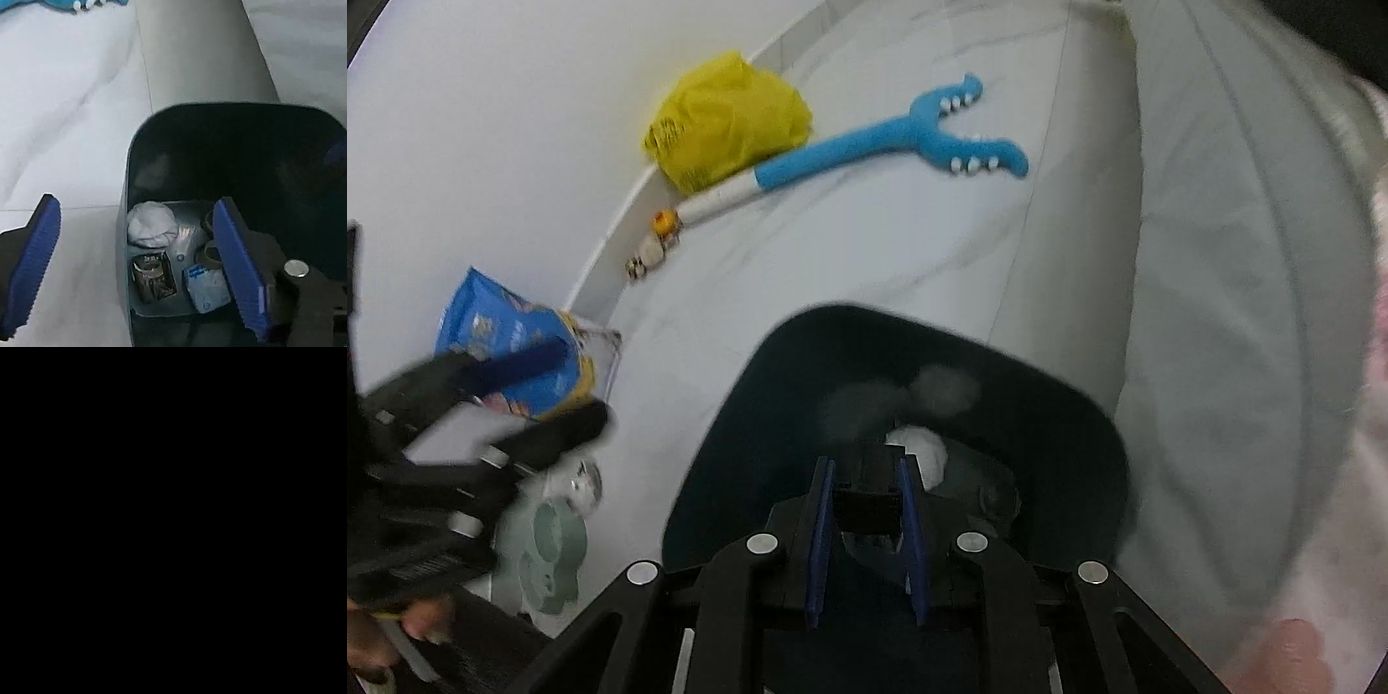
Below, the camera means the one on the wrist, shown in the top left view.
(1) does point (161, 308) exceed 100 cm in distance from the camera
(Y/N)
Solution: N.
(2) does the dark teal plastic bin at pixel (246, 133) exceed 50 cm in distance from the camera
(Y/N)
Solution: N.
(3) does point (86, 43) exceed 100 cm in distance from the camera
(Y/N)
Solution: N.
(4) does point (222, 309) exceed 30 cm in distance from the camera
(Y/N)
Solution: Y.
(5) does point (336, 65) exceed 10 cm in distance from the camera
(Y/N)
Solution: Y.
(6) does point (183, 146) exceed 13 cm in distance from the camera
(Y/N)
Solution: Y.
